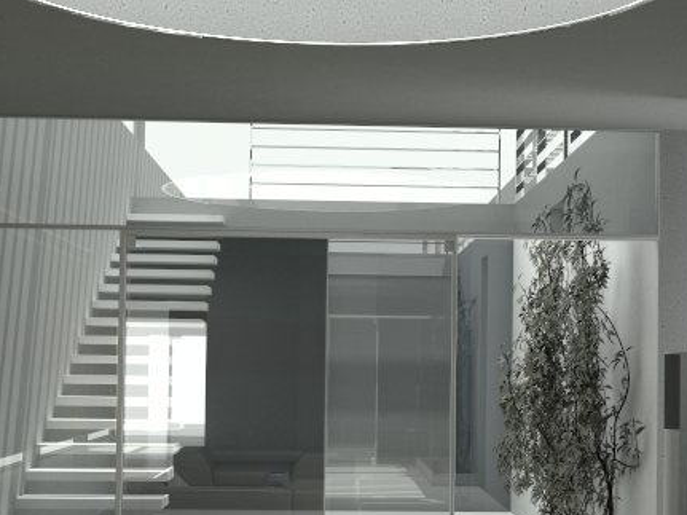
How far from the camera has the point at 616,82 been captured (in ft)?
21.2

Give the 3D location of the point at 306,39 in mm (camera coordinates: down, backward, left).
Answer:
(-883, -5802, 146)

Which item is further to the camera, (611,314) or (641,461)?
(611,314)

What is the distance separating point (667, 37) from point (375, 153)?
2.36 meters

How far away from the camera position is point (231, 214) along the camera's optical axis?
300 inches

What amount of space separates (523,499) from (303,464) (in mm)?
5632

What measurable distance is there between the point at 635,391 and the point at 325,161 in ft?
7.40

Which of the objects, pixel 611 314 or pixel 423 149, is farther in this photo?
pixel 611 314

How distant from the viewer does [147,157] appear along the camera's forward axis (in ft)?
25.1

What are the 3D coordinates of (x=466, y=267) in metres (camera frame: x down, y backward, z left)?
(0.10, -13.75, -1.20)

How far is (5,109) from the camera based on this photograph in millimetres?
7474

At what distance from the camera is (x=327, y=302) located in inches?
297

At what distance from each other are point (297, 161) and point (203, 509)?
192 centimetres

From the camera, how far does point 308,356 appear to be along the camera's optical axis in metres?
7.53

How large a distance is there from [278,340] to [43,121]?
171 cm

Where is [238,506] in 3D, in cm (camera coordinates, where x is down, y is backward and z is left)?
(132, -746, 56)

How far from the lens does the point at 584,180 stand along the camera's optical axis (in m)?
7.66

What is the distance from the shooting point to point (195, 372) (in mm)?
7513

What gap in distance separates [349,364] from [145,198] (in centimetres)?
140

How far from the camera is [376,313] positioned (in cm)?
755
